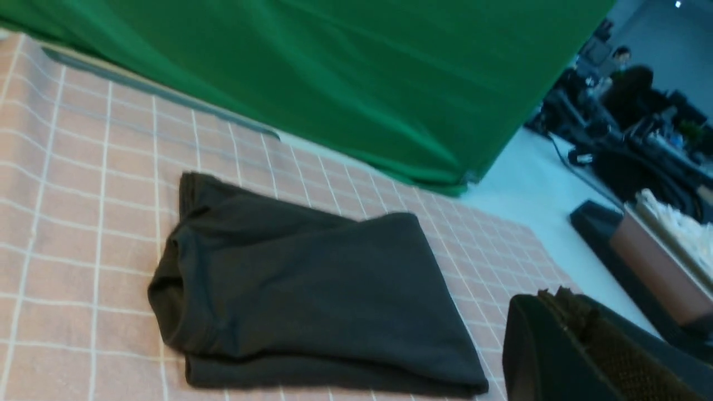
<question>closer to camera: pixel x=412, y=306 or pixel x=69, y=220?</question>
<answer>Between pixel x=69, y=220 and pixel x=412, y=306, the nearer to the camera turns out to be pixel x=69, y=220.</answer>
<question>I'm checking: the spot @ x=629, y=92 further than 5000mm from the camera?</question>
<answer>no</answer>
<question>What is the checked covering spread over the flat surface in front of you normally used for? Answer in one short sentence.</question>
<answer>It is normally used to cover and protect a table.</answer>
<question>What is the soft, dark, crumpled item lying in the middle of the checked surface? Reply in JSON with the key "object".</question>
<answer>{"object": "cloth"}</answer>
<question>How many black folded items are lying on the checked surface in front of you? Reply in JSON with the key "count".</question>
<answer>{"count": 1}</answer>
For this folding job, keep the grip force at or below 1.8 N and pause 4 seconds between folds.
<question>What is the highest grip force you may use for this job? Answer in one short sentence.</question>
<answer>The highest grip force I may use is 1.8 N.</answer>
